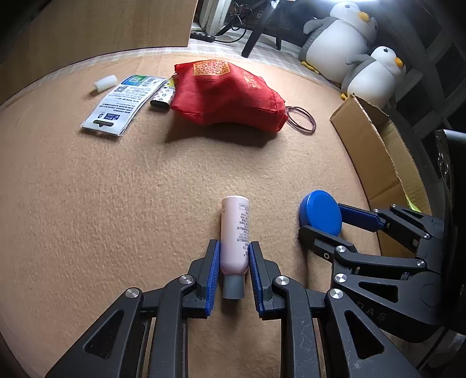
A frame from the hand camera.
Input: Considering only the vertical axis of the image, is the pink tube down or up from the printed blue-and-white packet?
[A] down
[B] up
Output: A
Input: vertically in the picture, does the little white cylinder go down or up to reach the pink tube?
[A] up
[B] down
Output: B
Input: In terms of the image's left and right, which way does the pink tube go to reach the little white cylinder?
[A] right
[B] left
Output: B
Input: On the image's horizontal axis, does the printed blue-and-white packet fall left or right of the pink tube?
[A] right
[B] left
Output: B
Input: Is the pink tube narrow enough to fit between fingers that open to 0.8 cm?
[A] Yes
[B] No
Output: B
